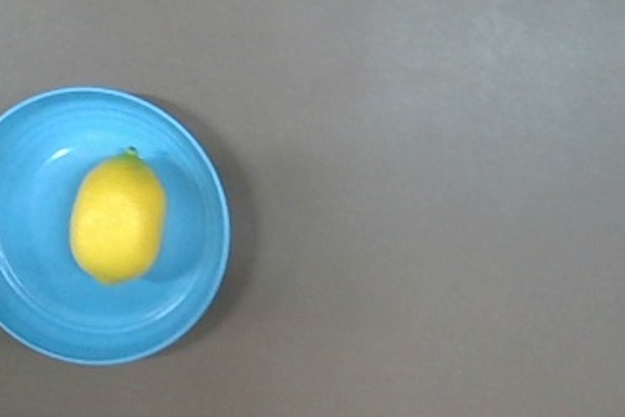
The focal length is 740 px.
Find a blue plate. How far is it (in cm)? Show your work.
Position in the image: (21, 175)
Edges: (90, 88), (90, 362)
Size in pixels = 362 - 88 = 274 px
Physical size ≈ 19.5 cm
Distance = focal length × physical size / size in pixels = 740 × 19.5 / 274 = 52.7 cm
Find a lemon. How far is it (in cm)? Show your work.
Position in the image: (119, 207)
Edges: (109, 284), (126, 150)
Size in pixels = √((126 - 109)² + (284 - 150)²) = 135 px
Physical size ≈ 9.1 cm
Distance = focal length × physical size / size in pixels = 740 × 9.1 / 135 = 49.9 cm
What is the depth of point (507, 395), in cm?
54.7
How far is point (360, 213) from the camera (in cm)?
53.4
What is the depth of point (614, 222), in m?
0.526
